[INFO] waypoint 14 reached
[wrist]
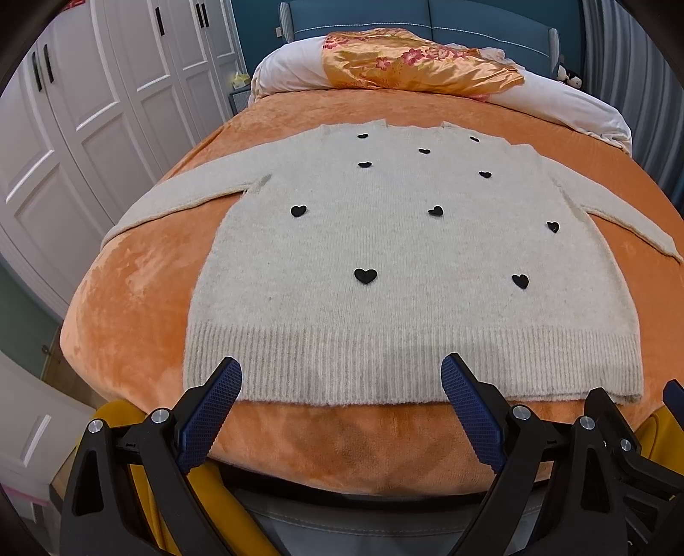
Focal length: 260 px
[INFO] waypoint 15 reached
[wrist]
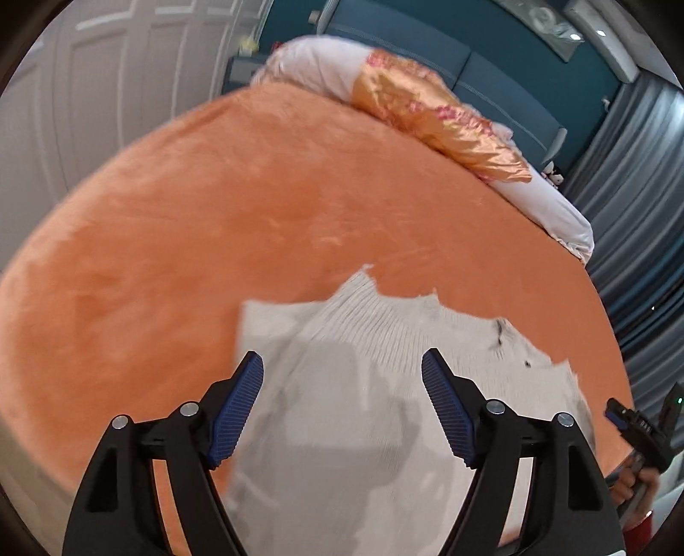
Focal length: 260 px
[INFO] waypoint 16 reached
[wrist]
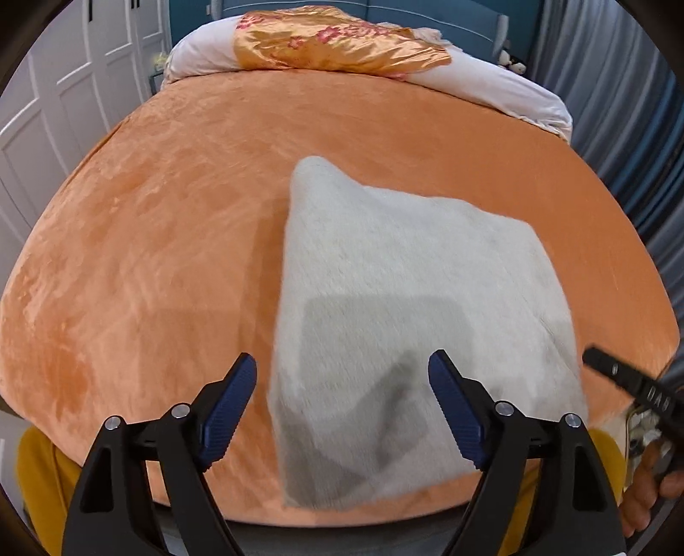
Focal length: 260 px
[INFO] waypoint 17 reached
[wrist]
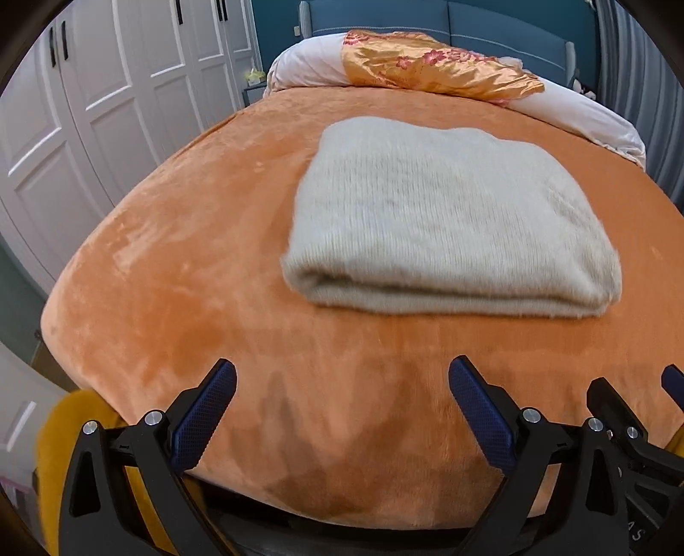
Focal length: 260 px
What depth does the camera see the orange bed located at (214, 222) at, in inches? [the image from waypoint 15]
The distance from the camera to the orange bed located at (214, 222) is 10.1 inches.
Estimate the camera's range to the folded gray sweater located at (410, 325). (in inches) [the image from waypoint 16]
In camera coordinates, the folded gray sweater located at (410, 325) has a depth of 5.5 inches.
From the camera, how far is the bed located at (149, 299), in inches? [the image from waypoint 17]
Looking through the camera, the bed located at (149, 299) is about 7.0 inches away.
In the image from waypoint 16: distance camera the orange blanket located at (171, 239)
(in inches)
The orange blanket located at (171, 239) appears at a camera distance of 9.4 inches.
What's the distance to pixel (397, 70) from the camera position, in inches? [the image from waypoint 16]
The distance between the lens and pixel (397, 70) is 24.5 inches.
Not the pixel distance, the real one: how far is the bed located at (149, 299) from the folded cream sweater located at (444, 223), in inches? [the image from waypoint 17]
The segment joining the bed located at (149, 299) and the folded cream sweater located at (444, 223) has a length of 9.1 inches.
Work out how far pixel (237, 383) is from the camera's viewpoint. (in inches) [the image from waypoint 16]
By my estimate, pixel (237, 383) is 3.6 inches from the camera.
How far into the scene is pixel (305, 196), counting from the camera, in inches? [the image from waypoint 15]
By my estimate, pixel (305, 196) is 13.5 inches from the camera.
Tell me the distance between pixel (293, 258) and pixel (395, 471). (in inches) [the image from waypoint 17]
Measured point to point, pixel (293, 258) and pixel (395, 471) are 4.8 inches apart.
